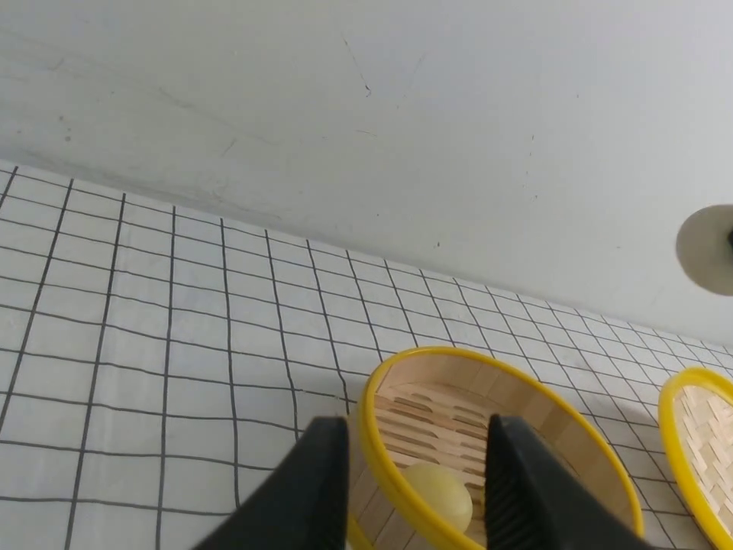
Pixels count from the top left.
distance from camera to the spot at (186,141)	65.1 cm
depth reading for the spot at (656,438)	65.2 cm
farther of the spot at (296,330) and the spot at (569,151)	The spot at (569,151)
the spot at (675,96) z-depth	72.2 cm
the spot at (54,513) vs the spot at (282,213) farther	The spot at (282,213)
distance the spot at (282,213) to the spot at (675,96)	43.0 cm
3D distance between the spot at (54,513) and the spot at (656,438)	52.8 cm
